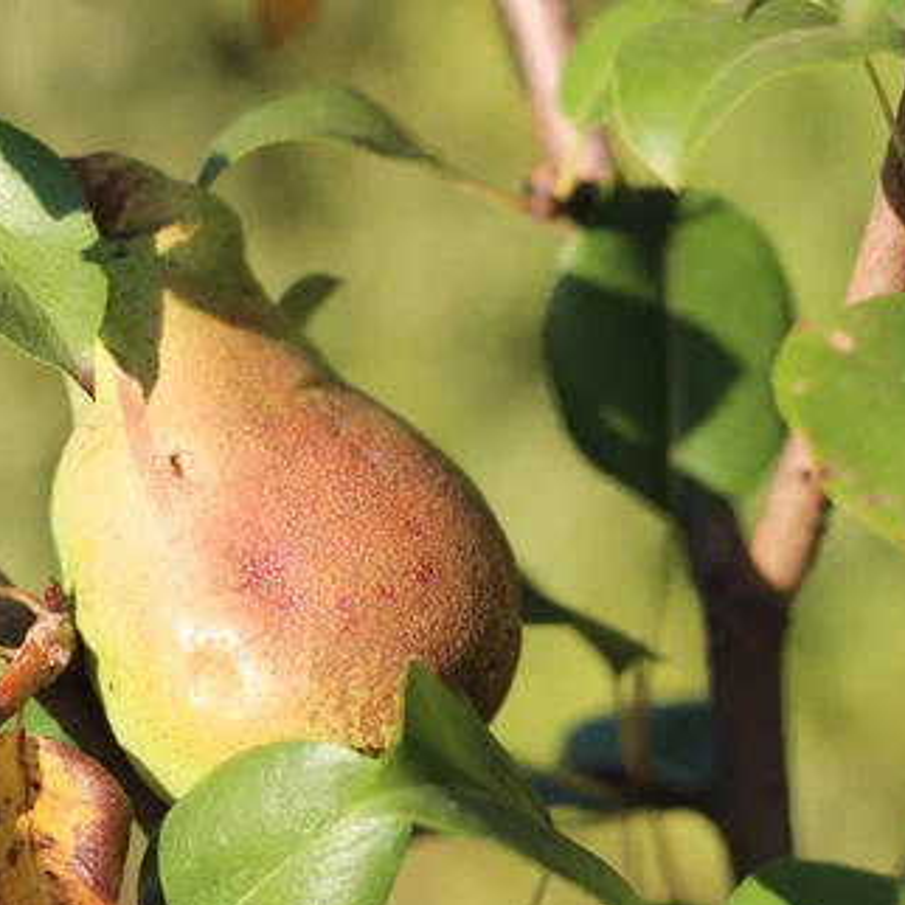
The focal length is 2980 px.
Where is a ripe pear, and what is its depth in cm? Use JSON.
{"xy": [257, 515], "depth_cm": 45.5}
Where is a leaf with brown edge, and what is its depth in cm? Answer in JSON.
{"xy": [43, 867], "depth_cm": 44.1}
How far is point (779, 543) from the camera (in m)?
0.545
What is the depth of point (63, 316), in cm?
43.7
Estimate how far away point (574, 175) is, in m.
0.609
